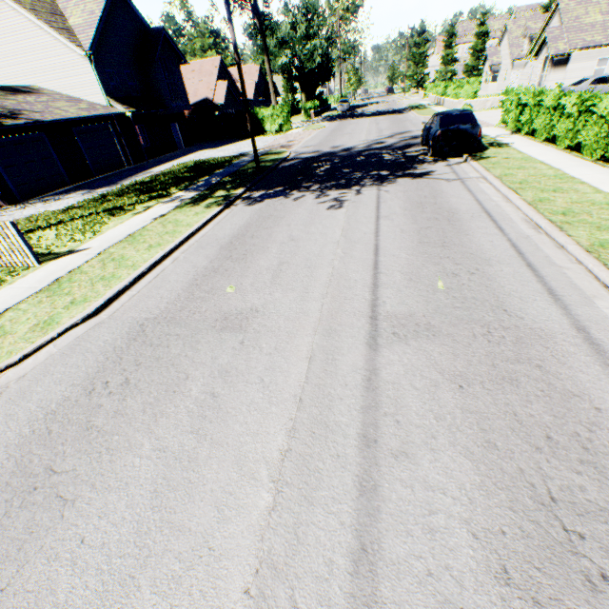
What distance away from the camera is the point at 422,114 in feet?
94.4

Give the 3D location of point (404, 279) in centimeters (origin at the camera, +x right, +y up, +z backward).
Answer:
(185, 46, -561)

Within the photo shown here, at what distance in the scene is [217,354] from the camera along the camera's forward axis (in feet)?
14.8

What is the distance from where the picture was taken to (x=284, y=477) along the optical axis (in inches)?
115

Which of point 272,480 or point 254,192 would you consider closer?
point 272,480

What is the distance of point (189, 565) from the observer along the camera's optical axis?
245cm

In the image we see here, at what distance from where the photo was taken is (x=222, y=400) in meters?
3.79

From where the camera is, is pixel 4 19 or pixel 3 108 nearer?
pixel 3 108

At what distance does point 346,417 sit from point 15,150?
74.0 feet

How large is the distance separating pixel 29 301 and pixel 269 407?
248 inches

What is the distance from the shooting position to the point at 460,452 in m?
2.92

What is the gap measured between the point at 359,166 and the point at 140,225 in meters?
9.66

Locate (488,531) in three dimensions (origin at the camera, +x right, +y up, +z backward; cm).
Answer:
(145, -179, -240)

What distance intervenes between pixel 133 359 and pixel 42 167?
20.0 meters

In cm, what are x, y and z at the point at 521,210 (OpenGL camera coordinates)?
(539, 232, -755)

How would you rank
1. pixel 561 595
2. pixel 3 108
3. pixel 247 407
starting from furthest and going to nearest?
1. pixel 3 108
2. pixel 247 407
3. pixel 561 595

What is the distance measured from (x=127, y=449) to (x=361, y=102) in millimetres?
82231

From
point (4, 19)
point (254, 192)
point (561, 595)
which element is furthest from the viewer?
point (4, 19)

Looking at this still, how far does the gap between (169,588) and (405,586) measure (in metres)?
1.78

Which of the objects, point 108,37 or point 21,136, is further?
point 108,37

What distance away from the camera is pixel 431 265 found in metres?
5.93

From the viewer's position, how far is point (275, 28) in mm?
46188

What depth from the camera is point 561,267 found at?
534 cm
